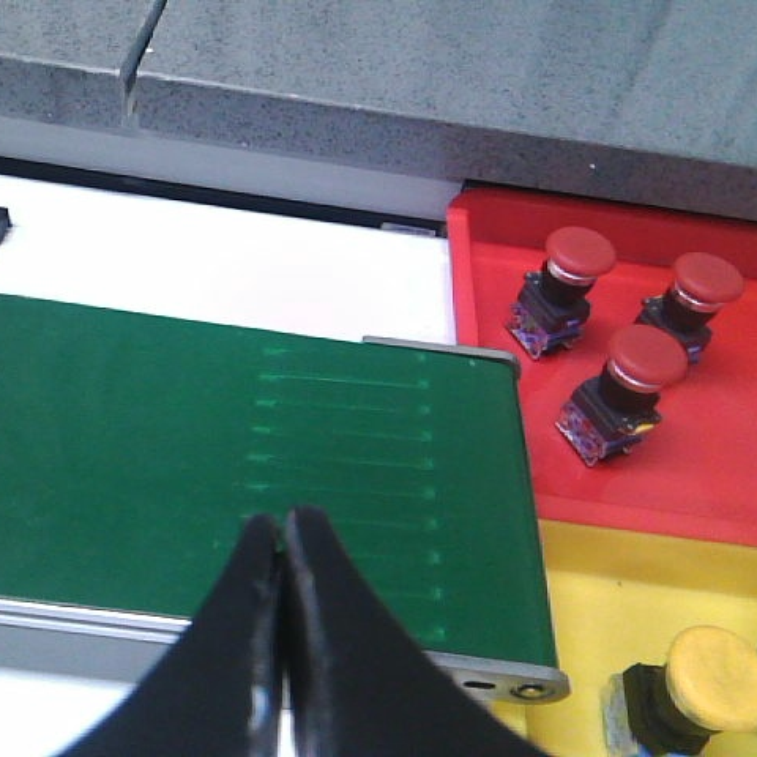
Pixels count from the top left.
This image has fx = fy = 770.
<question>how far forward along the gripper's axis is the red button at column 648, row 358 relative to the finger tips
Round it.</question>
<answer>26 centimetres</answer>
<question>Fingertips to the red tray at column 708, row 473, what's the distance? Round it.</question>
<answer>39 centimetres</answer>
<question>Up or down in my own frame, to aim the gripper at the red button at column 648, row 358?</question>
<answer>Down</answer>
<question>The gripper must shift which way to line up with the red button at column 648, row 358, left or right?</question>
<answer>Right</answer>
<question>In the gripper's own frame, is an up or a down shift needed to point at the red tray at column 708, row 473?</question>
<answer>Down</answer>
